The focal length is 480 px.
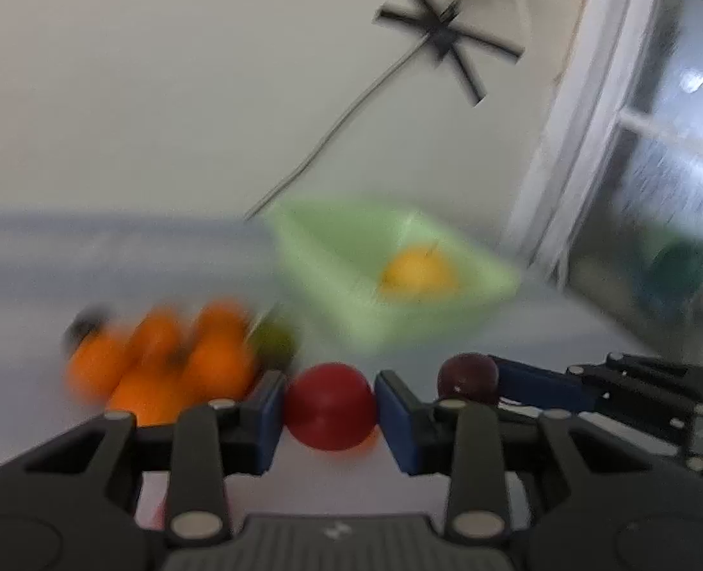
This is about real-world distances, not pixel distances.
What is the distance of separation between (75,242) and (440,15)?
454mm

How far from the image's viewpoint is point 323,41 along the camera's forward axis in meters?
0.447

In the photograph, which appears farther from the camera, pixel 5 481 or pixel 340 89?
pixel 340 89

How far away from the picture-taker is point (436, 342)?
0.361 meters

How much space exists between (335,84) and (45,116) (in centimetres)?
30.2

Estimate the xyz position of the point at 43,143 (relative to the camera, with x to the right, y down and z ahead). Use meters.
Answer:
(-0.290, -0.133, 0.366)

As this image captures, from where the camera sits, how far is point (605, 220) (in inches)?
25.57

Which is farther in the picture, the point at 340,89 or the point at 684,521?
the point at 340,89

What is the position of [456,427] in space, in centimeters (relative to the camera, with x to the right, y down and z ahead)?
(2.5, 3.3, 10.6)

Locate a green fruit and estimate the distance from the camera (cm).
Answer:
(276,340), 28.1 cm

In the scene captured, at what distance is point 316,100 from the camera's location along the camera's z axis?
48.2cm

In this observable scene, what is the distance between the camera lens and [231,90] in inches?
17.08

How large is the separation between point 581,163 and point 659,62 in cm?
21.0

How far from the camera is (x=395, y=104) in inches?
20.84

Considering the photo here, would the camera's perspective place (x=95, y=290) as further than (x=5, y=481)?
Yes

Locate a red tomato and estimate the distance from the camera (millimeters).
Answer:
(330,413), 140 millimeters

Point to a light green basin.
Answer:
[390,283]

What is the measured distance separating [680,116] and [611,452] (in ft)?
2.185

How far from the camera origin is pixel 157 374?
0.213m

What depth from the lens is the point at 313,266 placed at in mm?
335
